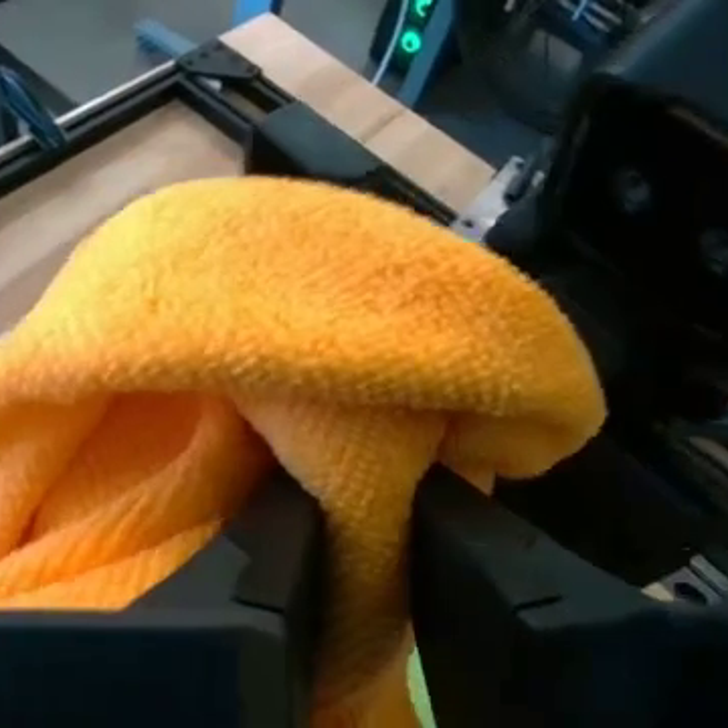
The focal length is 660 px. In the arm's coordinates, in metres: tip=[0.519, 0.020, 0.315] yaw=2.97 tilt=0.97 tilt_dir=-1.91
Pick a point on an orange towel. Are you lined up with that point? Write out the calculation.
Orange towel: at (352, 486)
Where the gripper would land if lowered vertically: (196, 715)
Error right in the image ≈ -0.008 m, after correcting for the viewing angle (in raw pixels, the point is right of the landing spot)
Error up in the image ≈ -0.010 m, after correcting for the viewing angle (in raw pixels, the point is above the landing spot)
Image right, in the arm's axes = (cos(yaw), sin(yaw)) = (cos(2.97), sin(2.97)) = (-0.985, 0.171)
Image up, in the arm's axes = (-sin(yaw), cos(yaw)) = (-0.171, -0.985)
Move = error right × image right + error up × image up = -0.008 × (-0.985, 0.171) + (-0.010) × (-0.171, -0.985) = (0.010, 0.008) m
Target = tip + move = (0.519, 0.020) + (0.010, 0.008) = (0.529, 0.028) m
Length of the move = √(0.010² + 0.008²) = 0.013 m
Lined up (within 0.02 m)? 0.013 < 0.02, so yes
